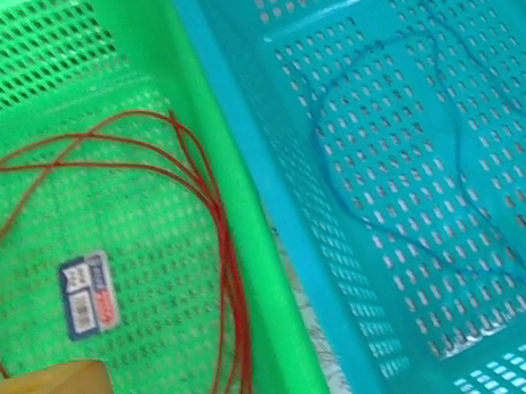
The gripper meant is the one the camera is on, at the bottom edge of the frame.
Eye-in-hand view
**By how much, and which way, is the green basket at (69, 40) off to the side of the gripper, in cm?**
Left by 19.5 cm

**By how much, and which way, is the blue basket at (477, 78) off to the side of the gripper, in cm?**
Right by 9.8 cm

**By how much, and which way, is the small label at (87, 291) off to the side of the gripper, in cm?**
Left by 17.2 cm

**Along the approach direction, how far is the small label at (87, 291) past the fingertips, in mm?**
210 mm

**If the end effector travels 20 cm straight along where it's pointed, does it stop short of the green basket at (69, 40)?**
Yes

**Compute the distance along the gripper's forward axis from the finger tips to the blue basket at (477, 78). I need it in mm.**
306 mm

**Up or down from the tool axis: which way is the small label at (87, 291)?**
Down

